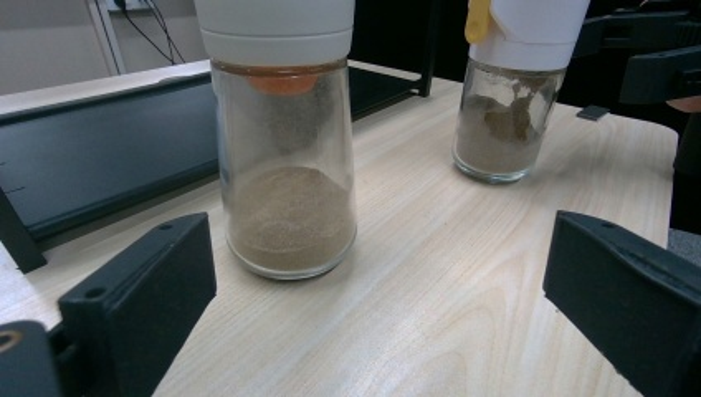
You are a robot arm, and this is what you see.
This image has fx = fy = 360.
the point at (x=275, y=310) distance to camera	165 mm
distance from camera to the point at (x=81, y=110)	344 mm
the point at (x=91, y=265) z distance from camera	191 mm
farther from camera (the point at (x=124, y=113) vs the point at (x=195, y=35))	the point at (x=195, y=35)
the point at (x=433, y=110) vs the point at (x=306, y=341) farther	the point at (x=433, y=110)
